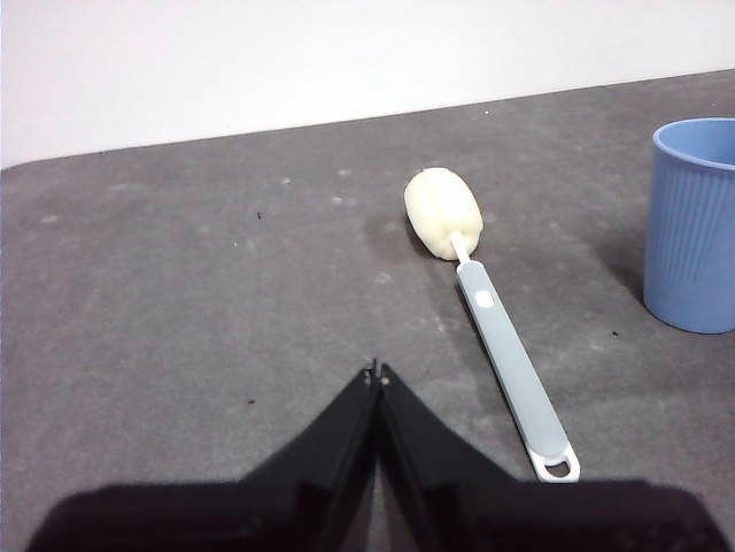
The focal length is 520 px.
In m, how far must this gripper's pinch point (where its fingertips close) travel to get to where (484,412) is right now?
0.165

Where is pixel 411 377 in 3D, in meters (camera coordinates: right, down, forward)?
(0.020, 0.058, 0.299)

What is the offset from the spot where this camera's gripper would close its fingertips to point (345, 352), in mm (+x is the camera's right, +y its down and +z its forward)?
(-20, 17, 199)

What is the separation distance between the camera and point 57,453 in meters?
0.272

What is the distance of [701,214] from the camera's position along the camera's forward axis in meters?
0.269

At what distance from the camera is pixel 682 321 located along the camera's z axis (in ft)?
1.020

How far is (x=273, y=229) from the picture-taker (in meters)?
0.470

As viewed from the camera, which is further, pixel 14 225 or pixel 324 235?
pixel 14 225

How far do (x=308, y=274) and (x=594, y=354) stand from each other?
0.686ft

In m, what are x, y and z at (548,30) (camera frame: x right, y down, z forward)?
(0.234, -0.335, 0.713)

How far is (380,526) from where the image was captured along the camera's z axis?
0.225 metres

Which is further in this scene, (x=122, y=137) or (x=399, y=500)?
(x=122, y=137)

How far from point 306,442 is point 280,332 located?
256mm

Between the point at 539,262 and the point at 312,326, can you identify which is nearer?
the point at 312,326

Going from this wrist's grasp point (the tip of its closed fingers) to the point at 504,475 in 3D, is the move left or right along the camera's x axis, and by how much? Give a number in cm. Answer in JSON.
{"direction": "right", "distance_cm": 1.9}

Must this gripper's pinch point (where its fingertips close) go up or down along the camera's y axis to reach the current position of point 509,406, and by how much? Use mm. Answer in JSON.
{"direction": "down", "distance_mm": 39}

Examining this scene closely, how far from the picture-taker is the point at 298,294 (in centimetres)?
37.9

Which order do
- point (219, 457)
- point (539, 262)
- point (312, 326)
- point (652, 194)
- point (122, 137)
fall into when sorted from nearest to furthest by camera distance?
point (219, 457), point (652, 194), point (312, 326), point (539, 262), point (122, 137)

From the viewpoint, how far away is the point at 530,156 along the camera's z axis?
22.37 inches

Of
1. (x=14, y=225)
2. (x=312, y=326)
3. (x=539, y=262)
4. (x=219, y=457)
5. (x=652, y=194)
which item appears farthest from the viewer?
(x=14, y=225)

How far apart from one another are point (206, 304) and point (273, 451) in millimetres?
151

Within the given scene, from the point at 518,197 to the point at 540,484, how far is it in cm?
45.5

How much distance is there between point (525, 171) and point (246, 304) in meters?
0.321

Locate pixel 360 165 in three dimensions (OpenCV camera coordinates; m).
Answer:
(-0.018, -0.126, 0.588)

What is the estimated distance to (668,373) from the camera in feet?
0.939

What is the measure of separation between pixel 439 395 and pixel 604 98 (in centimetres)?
60.0

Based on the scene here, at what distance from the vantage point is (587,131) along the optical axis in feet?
2.030
